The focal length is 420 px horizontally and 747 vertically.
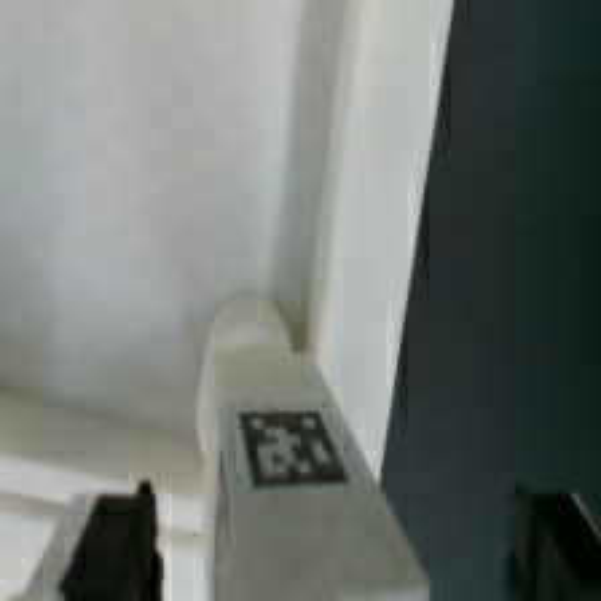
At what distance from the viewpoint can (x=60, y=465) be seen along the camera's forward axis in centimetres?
12.7

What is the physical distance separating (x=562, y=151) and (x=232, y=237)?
12.9 cm

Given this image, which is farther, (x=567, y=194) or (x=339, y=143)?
(x=567, y=194)

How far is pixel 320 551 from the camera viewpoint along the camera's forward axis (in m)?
0.075

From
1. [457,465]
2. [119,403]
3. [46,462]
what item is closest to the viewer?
[46,462]

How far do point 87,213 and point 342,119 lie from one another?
0.086 meters

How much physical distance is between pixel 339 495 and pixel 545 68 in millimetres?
134

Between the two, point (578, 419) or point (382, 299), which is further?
point (578, 419)

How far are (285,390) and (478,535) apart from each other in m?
0.118

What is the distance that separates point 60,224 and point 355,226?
0.318 ft

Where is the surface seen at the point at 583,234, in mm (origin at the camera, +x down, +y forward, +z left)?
(-14, 173, -113)

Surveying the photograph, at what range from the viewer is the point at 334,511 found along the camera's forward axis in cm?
8.2

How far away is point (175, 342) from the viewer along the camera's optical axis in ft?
0.493

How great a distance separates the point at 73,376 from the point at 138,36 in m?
0.069

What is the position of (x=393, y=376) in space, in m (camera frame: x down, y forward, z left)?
(0.015, 0.137, -0.029)

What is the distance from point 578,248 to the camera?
0.568 feet

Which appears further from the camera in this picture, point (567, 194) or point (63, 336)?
point (567, 194)

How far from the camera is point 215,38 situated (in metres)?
0.140

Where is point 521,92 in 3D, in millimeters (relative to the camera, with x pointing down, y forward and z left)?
(-43, 161, -82)

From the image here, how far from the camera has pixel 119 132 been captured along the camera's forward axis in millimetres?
140

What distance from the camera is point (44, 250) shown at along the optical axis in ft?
0.462

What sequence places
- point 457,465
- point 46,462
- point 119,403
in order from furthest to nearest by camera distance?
1. point 457,465
2. point 119,403
3. point 46,462

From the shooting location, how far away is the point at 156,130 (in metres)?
0.141
